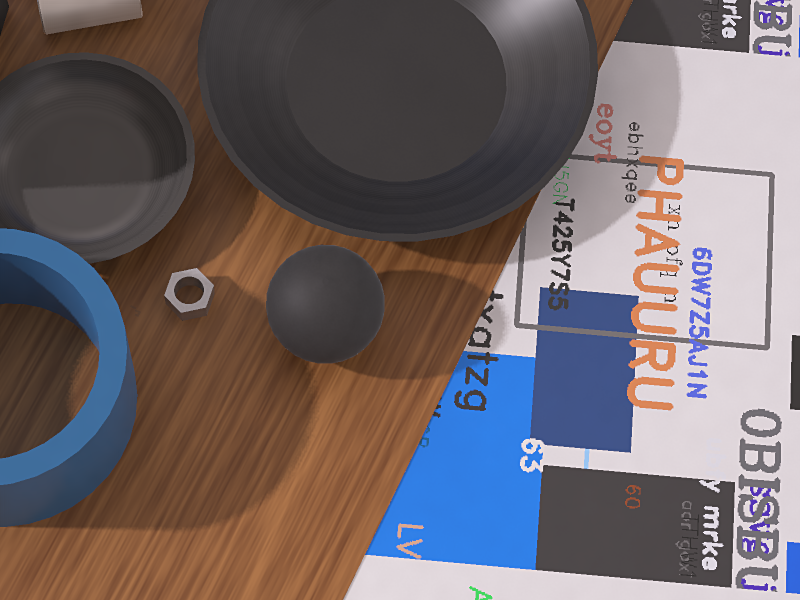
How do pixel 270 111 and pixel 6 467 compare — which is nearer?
pixel 6 467

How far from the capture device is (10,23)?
0.907 metres

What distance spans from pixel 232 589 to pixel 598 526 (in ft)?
0.434

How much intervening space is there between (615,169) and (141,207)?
0.180m

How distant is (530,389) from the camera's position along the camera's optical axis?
859 mm

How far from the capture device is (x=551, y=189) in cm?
88.9

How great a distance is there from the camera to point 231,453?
845mm

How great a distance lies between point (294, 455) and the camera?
84.6 cm

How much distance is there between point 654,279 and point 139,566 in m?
0.218

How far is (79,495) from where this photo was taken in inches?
32.74

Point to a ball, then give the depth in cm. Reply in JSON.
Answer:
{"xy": [325, 304], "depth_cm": 82.3}

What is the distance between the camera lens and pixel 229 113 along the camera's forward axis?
87.4 cm

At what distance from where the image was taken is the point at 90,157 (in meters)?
0.883

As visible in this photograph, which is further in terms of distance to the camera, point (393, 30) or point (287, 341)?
point (393, 30)

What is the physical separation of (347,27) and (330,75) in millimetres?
22

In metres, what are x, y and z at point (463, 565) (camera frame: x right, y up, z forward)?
(0.023, -0.094, 0.833)

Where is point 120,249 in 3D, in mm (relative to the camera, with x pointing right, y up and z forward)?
(-102, 18, 854)

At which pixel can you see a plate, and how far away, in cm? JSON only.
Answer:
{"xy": [398, 106], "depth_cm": 89.5}

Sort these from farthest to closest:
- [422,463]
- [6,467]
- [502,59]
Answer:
[502,59] → [422,463] → [6,467]
